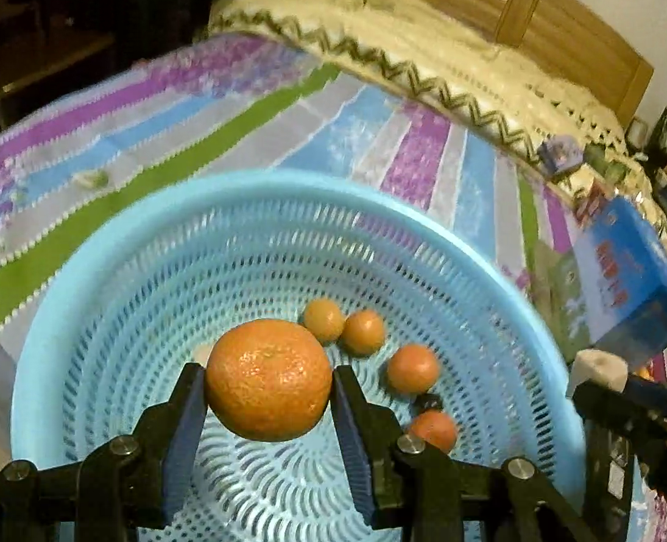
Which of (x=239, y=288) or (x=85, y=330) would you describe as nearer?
(x=85, y=330)

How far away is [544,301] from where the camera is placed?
43.5 cm

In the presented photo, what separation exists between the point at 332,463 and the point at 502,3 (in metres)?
1.867

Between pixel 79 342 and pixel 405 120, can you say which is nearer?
pixel 79 342

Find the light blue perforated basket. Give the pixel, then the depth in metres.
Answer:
(153, 264), 0.214 metres

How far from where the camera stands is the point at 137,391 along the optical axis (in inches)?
8.43

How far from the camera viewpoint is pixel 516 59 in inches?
44.46

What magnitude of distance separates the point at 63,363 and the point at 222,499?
14.0 cm

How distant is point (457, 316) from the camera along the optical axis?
1.029ft

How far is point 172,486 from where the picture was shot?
0.067 m

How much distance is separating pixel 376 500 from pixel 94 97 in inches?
23.95

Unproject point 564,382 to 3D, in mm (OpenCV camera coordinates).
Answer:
(182, 82, 240)

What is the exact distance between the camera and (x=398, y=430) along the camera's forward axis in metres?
0.087

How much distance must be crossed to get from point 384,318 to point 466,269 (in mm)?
87

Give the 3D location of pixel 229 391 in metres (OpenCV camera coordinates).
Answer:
(-0.030, 0.036, 0.104)

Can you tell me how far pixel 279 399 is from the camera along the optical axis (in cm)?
10.4

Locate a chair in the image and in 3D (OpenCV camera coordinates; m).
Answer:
[13, 39], at (-0.929, -0.737, 0.652)

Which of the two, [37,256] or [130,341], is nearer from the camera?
[130,341]

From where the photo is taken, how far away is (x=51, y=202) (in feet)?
0.945
